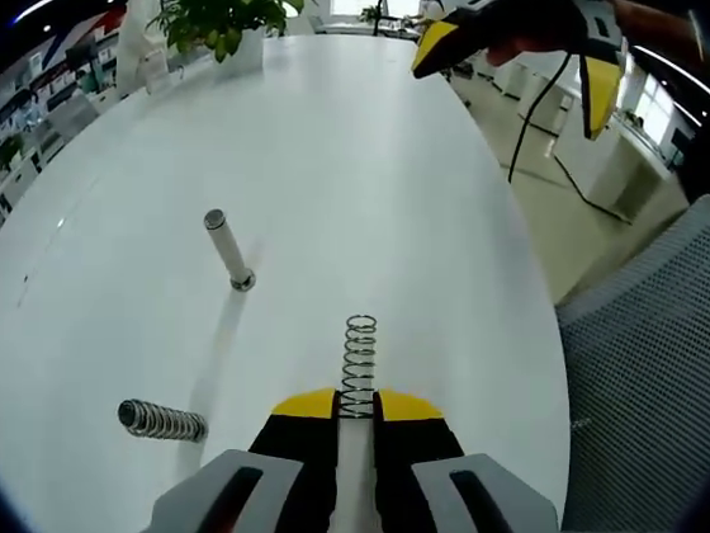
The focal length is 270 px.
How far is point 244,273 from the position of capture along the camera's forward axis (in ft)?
0.518

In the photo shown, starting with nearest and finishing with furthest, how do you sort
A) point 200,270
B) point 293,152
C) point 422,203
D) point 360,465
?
point 360,465
point 200,270
point 422,203
point 293,152

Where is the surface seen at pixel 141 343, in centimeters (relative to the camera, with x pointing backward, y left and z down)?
(-13.3, 14.4, 5.1)

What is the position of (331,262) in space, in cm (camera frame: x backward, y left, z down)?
(-17.9, 1.6, -0.3)

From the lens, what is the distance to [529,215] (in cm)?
144.8

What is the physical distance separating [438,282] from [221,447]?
167 mm

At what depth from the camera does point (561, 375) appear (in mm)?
133

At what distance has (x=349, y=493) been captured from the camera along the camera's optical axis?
0.320ft

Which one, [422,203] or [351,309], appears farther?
[422,203]

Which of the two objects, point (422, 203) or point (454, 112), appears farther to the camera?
point (454, 112)

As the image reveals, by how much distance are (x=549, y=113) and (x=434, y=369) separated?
3.720m

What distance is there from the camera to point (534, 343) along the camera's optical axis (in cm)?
14.7

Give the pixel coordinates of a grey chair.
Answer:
(673, 369)

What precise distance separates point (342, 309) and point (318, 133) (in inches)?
8.87

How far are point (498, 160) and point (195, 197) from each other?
2.171 metres

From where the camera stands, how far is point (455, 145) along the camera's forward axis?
294mm

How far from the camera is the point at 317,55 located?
653 millimetres

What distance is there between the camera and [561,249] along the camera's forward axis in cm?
128.8
